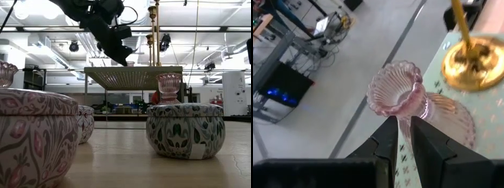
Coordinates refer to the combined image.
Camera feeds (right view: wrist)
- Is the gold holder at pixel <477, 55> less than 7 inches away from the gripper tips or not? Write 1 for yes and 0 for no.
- 1
